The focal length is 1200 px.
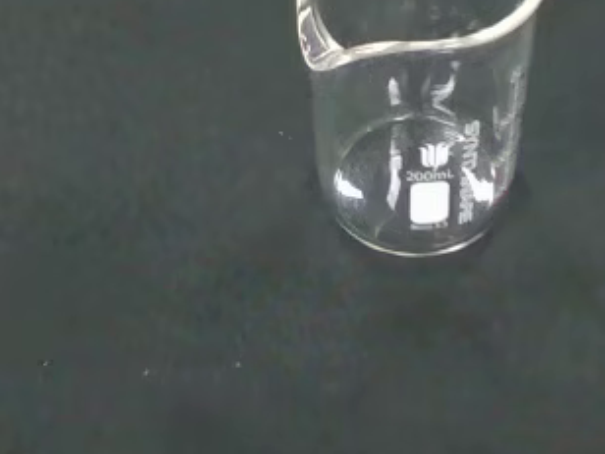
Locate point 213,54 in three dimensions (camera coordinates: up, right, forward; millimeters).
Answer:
(62, -32, 434)

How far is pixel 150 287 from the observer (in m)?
0.379

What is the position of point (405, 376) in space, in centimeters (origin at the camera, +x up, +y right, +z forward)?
(-4.5, 3.1, 35.5)

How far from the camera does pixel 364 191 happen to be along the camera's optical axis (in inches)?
14.39

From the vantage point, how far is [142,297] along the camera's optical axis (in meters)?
0.377

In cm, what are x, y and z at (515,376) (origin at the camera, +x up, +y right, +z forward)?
(-4.4, 6.3, 35.2)

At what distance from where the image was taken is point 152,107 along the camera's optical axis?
0.422m

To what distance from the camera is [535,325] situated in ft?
1.187

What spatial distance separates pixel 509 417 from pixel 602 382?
3.0 centimetres

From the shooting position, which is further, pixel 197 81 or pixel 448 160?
pixel 197 81

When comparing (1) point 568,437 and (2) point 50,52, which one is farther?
(2) point 50,52

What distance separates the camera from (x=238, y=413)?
1.153ft

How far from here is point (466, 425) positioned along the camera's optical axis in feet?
1.130

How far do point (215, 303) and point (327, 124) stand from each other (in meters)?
0.067

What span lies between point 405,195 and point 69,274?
0.109 meters

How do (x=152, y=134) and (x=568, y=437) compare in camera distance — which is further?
(x=152, y=134)

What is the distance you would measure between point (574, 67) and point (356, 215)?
0.106 m

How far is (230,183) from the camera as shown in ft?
1.313

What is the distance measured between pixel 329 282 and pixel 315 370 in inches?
1.23

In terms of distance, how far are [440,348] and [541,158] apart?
0.266 feet

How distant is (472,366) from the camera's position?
0.355 m
